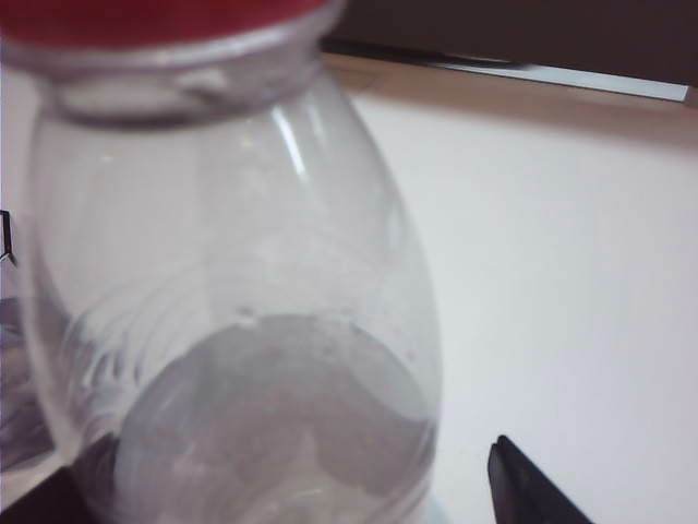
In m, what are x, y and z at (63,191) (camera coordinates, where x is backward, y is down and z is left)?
(-0.404, -0.056, 0.236)

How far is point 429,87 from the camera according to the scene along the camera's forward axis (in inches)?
21.21

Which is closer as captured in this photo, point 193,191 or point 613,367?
point 613,367

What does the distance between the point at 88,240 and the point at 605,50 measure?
0.484 m

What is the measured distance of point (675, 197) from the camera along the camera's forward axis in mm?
370

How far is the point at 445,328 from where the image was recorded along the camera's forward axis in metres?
0.284

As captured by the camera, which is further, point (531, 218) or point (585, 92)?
point (585, 92)

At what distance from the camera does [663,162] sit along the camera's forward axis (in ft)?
1.337

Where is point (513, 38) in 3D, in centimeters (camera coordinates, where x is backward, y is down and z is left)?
(-51.0, -22.7, -16.2)

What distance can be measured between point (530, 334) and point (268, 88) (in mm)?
361

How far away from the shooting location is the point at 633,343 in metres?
0.271

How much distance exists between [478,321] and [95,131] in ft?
1.238

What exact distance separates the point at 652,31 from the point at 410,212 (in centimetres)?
29.6

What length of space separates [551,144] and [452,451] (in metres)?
0.308

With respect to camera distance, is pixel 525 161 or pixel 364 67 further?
pixel 364 67

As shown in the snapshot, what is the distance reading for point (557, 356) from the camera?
10.49 inches

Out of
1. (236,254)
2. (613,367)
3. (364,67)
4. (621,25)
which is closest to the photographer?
(613,367)

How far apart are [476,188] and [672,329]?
0.169 metres

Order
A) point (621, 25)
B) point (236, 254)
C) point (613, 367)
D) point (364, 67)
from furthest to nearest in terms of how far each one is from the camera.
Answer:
point (364, 67)
point (621, 25)
point (236, 254)
point (613, 367)

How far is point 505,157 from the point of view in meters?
0.423

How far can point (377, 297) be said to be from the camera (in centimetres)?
31.1

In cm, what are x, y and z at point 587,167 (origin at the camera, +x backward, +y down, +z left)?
(-40.6, -7.6, -18.9)

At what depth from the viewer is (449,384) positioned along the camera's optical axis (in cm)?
25.5
